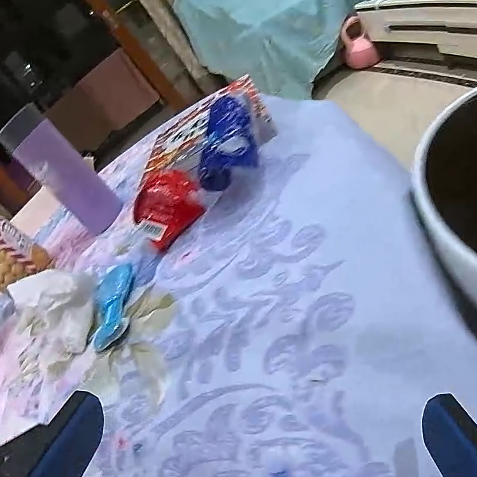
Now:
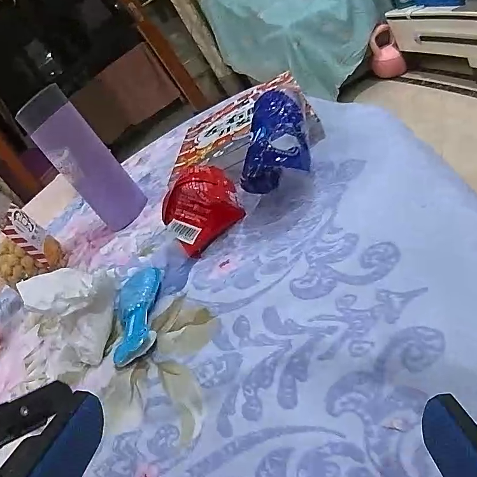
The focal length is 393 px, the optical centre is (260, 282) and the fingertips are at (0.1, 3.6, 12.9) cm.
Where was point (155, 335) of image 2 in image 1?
[128, 321]
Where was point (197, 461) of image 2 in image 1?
[161, 421]
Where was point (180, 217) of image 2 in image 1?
[148, 218]
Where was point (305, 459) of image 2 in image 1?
[245, 411]
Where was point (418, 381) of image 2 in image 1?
[334, 338]
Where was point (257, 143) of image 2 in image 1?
[210, 146]
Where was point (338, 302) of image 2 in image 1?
[274, 278]
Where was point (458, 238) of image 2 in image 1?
[376, 216]
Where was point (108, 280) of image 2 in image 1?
[87, 277]
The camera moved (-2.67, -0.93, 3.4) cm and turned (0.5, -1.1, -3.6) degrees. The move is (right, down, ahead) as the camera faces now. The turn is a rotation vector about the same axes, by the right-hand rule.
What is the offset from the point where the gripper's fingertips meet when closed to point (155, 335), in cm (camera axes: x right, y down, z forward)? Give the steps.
Same point in image 1: (128, 321)
Lens distortion: too large to triangulate
Depth by eye ~ 25.1 cm
Right of the camera ~ -6.9 cm
Down from the camera ~ 3.5 cm
From the fingertips = (right, down, depth) - fingertips = (-6.9, 3.5, 25.1) - (0.1, 3.6, 12.9) = (-7.0, -0.1, 12.2) cm
Between the fingers? no
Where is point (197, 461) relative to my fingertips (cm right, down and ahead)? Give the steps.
Same point in image 1: (161, 421)
Lens distortion: too large to triangulate
Depth by eye ~ 17.4 cm
Right of the camera ~ -3.0 cm
Down from the camera ~ 8.7 cm
From the fingertips = (right, down, depth) - fingertips = (-3.0, 8.7, 17.4) - (0.1, 3.6, 12.9) = (-3.1, 5.1, 4.5) cm
Between the fingers? no
